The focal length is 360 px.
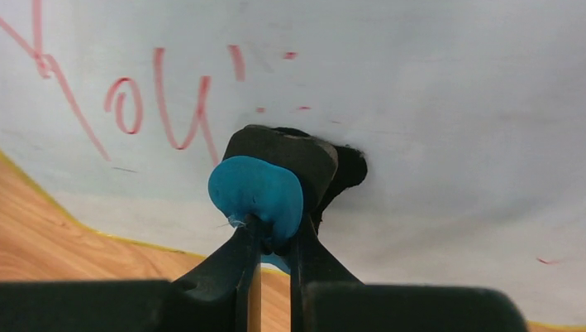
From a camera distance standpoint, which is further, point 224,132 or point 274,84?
point 224,132

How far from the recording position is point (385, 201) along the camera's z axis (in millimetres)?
136

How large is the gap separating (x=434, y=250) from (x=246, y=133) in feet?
0.340

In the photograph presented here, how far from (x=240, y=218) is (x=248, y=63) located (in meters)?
0.050

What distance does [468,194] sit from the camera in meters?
0.122

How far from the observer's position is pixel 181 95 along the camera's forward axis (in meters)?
0.111

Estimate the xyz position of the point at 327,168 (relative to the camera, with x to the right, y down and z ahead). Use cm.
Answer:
(1.1, 0.1, 11.1)

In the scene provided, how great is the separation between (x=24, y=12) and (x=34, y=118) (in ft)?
0.188

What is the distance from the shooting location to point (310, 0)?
0.254ft

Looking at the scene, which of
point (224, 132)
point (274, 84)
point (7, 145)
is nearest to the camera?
point (274, 84)

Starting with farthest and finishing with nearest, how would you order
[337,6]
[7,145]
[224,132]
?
[7,145] > [224,132] > [337,6]

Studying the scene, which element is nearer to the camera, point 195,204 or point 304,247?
point 304,247

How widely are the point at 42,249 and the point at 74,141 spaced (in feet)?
0.589

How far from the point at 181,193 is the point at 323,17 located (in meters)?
0.117

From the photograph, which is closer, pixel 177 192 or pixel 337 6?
pixel 337 6

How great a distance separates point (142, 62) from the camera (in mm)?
103

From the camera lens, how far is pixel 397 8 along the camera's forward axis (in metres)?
0.075

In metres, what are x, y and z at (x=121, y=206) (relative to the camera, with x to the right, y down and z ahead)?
(-0.097, 0.023, 0.200)

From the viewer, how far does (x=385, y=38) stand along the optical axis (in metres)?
0.080

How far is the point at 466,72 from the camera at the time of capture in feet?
0.271

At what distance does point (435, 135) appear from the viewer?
10.2 cm

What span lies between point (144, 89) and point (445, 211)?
0.115m

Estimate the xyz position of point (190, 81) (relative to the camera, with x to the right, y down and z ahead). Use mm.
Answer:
(-30, -25, 105)
